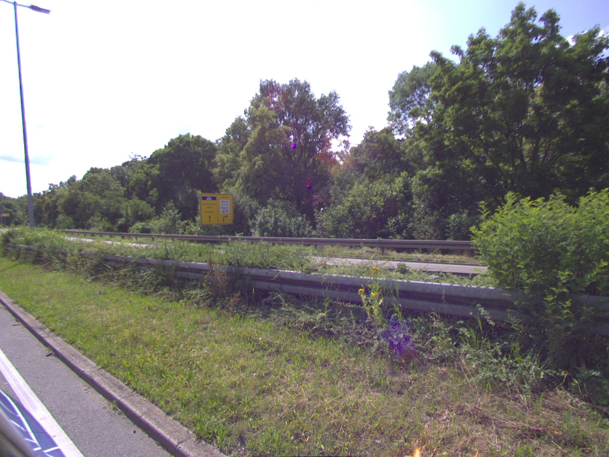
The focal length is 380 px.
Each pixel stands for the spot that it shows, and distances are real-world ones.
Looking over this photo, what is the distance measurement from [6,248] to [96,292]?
14.9 metres

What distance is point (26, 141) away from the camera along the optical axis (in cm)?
1592

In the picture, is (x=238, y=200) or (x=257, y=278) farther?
(x=238, y=200)

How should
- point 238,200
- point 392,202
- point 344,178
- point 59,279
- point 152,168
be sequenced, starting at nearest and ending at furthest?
point 59,279, point 392,202, point 238,200, point 344,178, point 152,168

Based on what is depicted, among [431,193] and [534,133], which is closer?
[534,133]

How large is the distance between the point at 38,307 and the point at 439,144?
48.4 ft

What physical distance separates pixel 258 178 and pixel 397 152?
16152 millimetres

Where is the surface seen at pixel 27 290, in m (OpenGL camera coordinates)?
(-6.18, -1.33, -8.80)

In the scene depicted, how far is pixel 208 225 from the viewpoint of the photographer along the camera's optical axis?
28056 mm

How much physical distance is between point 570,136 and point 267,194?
2549 cm

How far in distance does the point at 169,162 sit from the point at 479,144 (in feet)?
191

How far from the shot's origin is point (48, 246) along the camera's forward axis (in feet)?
43.4

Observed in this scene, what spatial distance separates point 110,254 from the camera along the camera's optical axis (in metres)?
9.22

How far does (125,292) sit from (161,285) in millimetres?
928

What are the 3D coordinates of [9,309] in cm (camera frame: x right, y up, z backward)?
(-542, -144, -725)

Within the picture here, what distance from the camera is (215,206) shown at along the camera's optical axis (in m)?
28.4

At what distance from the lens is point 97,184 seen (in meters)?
75.1

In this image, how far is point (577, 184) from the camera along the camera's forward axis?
14.4 metres

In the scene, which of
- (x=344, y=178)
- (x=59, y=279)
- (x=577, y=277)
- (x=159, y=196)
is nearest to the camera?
(x=577, y=277)

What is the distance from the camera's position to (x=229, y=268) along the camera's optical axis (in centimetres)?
586

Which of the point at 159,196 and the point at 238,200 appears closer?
the point at 238,200

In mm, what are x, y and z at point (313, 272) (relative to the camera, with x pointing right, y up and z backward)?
(117, -539, -4738)

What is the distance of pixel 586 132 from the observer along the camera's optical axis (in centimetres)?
1228
